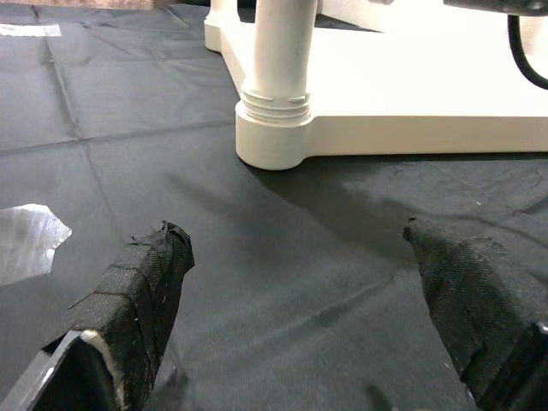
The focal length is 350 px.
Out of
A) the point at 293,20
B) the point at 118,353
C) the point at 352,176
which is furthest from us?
the point at 352,176

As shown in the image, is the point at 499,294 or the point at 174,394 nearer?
the point at 499,294

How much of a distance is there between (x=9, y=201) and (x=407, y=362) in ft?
0.784

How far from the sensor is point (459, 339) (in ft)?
0.260

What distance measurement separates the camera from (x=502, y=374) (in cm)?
6.7

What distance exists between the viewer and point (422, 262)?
0.315ft

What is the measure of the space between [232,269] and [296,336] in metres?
0.049

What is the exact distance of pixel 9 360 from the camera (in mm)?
133

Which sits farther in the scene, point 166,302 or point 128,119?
point 128,119

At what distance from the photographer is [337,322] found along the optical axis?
15.8 cm

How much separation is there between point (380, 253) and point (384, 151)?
0.122 meters

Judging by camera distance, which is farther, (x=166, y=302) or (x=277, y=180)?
(x=277, y=180)

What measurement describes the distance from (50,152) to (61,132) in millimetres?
39

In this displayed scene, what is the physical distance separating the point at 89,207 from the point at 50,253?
40 millimetres

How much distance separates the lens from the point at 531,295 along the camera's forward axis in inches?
2.56

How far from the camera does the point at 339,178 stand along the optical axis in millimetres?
263

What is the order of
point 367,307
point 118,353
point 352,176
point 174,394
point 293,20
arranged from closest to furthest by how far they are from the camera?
1. point 118,353
2. point 174,394
3. point 367,307
4. point 293,20
5. point 352,176

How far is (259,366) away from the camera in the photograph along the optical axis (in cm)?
13.8

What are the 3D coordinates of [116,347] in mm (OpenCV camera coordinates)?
(-29, 26, 63)

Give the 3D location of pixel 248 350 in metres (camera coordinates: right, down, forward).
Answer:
(-0.012, 0.061, 0.144)

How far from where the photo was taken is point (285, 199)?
23.4cm

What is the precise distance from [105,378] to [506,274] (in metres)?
0.080

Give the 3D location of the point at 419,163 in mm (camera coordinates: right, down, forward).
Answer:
(122, -36, 297)
